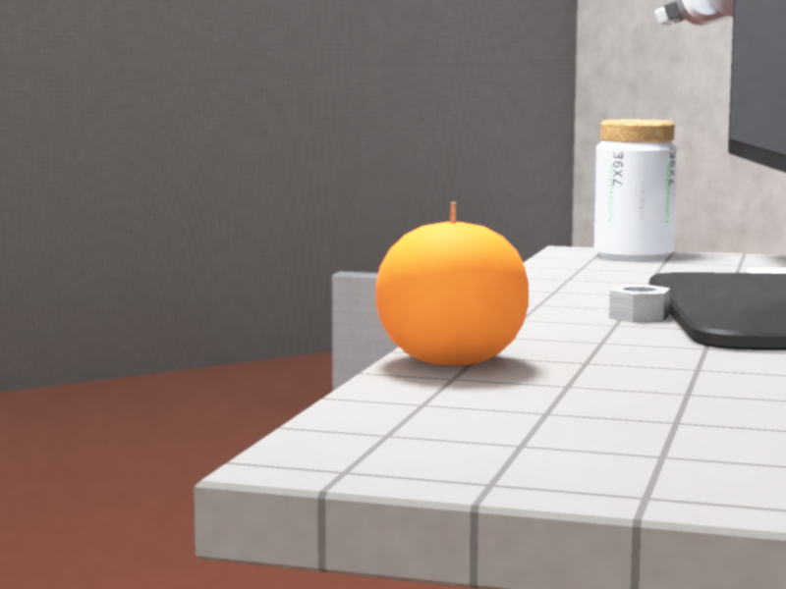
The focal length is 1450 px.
The segment joining the nut at column 639, row 303 and point column 721, row 73 has a length of twelve feet.
In this image, the depth of the jar at column 636, row 190 is roughly four feet.
Of the nut at column 639, row 303 and point column 478, row 337, the camera is closer to point column 478, row 337.
In camera coordinates, point column 721, row 73 has a depth of fourteen feet.
Point column 389, row 347 sits thirteen feet from the camera.
The scene depth at point column 506, row 101 is sixteen feet.
In terms of distance to the camera, between point column 516, row 90 and point column 759, row 285 the larger belongs to point column 516, row 90.
Point column 438, row 209 has a depth from the camera of sixteen feet.
